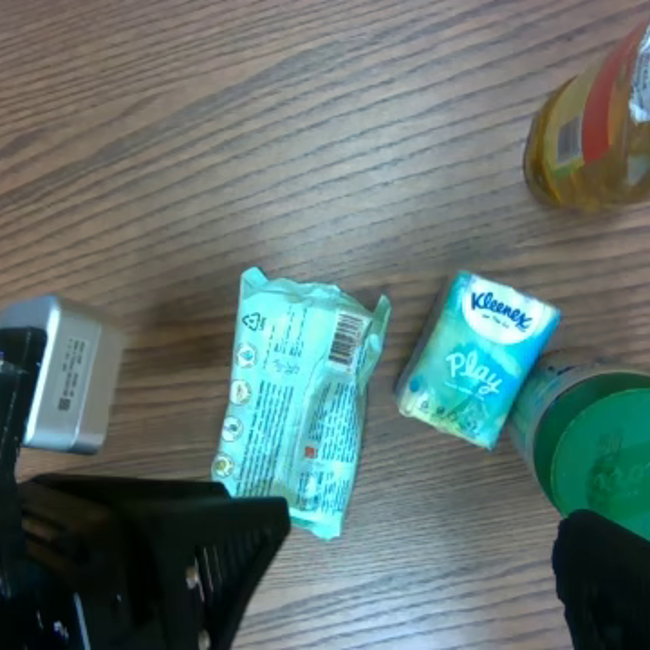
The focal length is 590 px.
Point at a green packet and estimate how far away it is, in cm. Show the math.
Location: (307, 340)
Opposite edges: (231, 390), (363, 419)
Apparent span = √((363 - 231)² + (419 - 390)²) = 135 px
True span ≈ 6.7 cm
Depth = focal length · true span / apparent span = 590 · 6.7 / 135 = 29.3 cm
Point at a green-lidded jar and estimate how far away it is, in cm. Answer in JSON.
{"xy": [629, 450], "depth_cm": 21.4}
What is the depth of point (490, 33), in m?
0.280
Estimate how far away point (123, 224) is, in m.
0.322
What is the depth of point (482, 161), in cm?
28.7
